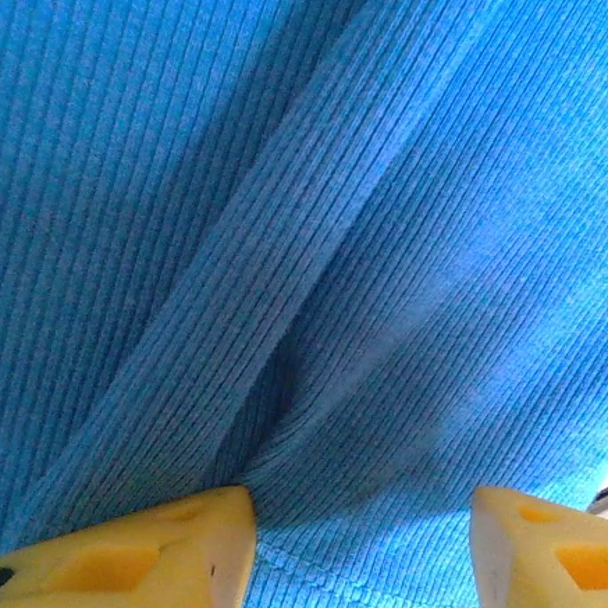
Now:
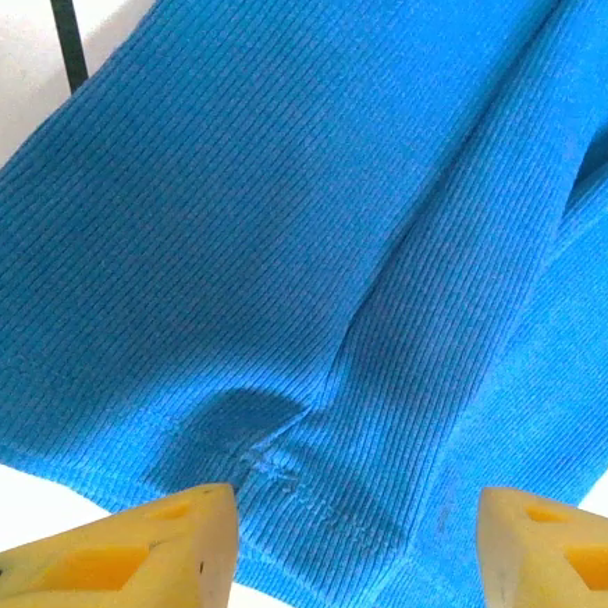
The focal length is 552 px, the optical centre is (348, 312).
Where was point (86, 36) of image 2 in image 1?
out of view
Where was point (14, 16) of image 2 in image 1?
out of view
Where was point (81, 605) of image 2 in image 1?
on the gripper
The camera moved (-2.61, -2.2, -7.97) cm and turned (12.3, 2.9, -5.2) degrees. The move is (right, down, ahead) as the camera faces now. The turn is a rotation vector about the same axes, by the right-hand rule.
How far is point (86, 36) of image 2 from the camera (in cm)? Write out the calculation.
Match in image 1: out of view, so can't triangulate
Depth by eye ≈ 11.0 cm
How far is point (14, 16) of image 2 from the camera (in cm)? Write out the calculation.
Match in image 1: out of view, so can't triangulate
Depth by eye ≈ 10.5 cm
